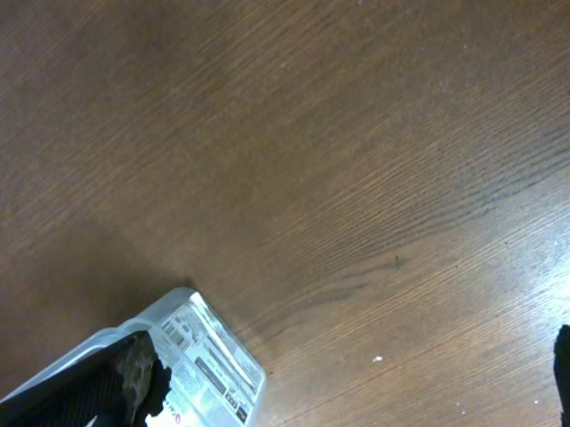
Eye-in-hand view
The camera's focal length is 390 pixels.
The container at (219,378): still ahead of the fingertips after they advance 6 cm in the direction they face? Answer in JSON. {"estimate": true}
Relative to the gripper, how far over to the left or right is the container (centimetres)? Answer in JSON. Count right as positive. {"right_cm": -8.5}
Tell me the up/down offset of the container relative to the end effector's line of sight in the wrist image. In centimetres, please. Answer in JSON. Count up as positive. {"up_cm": -14.5}
